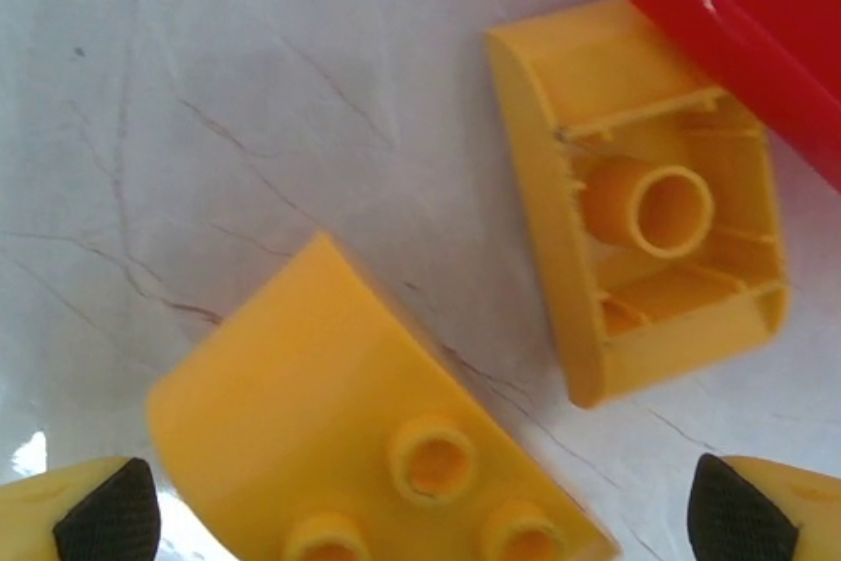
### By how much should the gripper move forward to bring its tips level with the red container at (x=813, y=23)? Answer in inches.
0.6 in.

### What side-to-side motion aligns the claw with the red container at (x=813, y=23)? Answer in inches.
1.8 in to the right.

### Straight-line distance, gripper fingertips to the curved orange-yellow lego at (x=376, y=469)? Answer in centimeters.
1.3 cm.

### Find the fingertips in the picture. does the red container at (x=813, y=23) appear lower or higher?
Higher.

